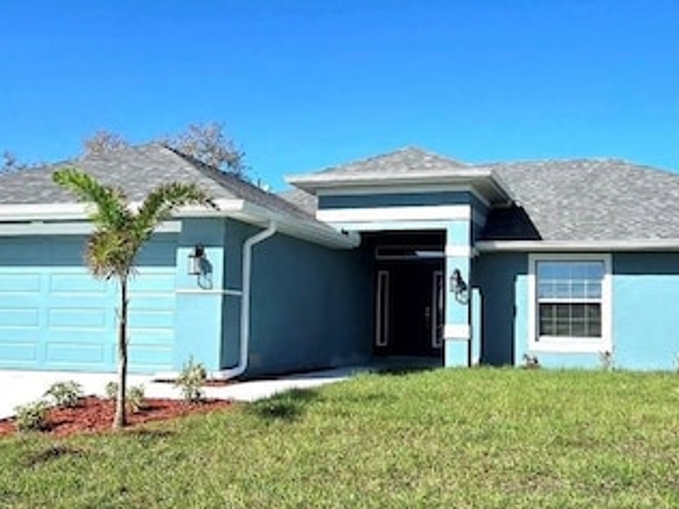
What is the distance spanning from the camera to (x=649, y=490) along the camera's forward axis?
5832 mm

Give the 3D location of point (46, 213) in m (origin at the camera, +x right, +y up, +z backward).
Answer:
(-4.91, 0.70, -14.40)

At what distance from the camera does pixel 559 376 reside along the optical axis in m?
13.5

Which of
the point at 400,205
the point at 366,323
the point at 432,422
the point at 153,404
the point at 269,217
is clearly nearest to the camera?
the point at 432,422

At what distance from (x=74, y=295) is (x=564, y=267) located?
9252 millimetres

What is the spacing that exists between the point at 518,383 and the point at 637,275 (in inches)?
194

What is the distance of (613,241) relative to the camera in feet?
51.8

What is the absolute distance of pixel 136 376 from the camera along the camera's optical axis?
1378 cm

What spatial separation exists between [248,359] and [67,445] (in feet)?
20.5

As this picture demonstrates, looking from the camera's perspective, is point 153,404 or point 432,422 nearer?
point 432,422

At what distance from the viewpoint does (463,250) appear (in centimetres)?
1594

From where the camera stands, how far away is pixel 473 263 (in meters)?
16.7

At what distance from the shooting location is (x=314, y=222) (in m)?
15.6

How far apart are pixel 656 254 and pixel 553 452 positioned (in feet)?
32.5

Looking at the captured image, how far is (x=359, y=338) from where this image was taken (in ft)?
62.7

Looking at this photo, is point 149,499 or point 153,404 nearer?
point 149,499

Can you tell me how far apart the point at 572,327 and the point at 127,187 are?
351 inches

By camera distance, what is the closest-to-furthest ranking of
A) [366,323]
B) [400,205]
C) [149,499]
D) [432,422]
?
[149,499] → [432,422] → [400,205] → [366,323]

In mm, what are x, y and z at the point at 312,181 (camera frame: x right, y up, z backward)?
(-518, 1463, -16651)

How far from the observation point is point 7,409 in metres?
10.2

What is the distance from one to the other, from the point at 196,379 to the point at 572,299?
28.7 ft

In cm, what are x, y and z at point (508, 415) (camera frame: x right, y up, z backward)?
(187, -177, -913)

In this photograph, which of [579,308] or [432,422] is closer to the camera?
[432,422]
